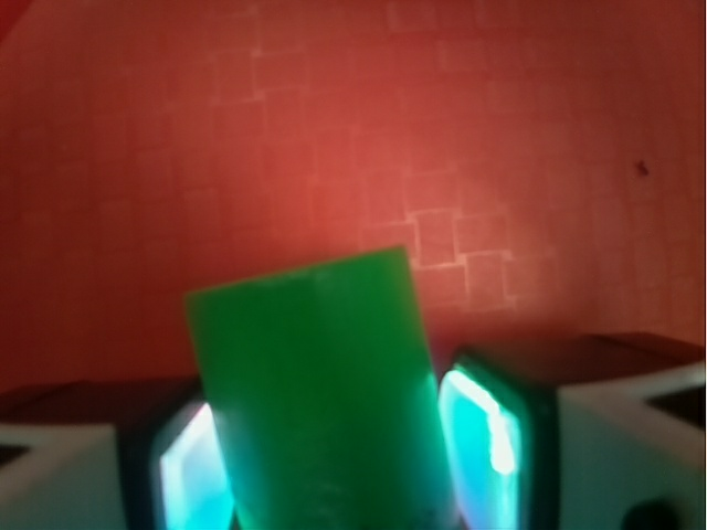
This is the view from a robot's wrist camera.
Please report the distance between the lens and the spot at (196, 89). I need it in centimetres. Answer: 6.3 centimetres.
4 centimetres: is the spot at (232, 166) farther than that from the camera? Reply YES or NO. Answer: YES.
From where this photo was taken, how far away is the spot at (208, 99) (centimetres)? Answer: 6.3 centimetres.
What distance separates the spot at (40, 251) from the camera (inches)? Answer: 2.5 inches.
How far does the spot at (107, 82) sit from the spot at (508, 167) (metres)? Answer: 0.074 metres.
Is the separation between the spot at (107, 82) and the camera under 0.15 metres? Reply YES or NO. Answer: YES.
